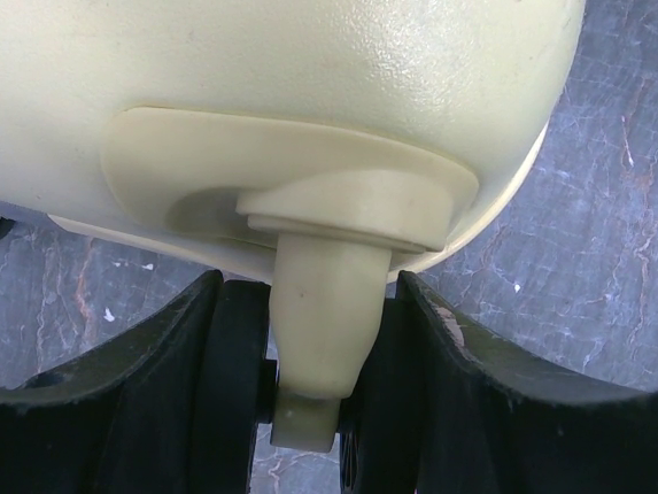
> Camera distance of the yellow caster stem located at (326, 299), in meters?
0.105 m
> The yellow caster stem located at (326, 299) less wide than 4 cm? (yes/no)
yes
